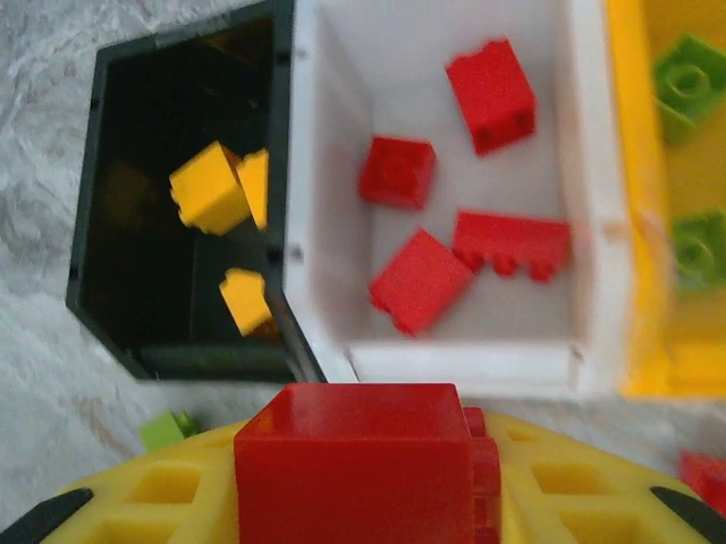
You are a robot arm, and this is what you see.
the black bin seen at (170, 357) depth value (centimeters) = 23.2
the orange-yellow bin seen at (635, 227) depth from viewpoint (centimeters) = 13.5
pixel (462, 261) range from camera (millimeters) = 200
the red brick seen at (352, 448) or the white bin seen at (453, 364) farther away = white bin
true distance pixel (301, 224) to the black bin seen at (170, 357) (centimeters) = 11.4
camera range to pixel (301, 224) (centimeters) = 17.7
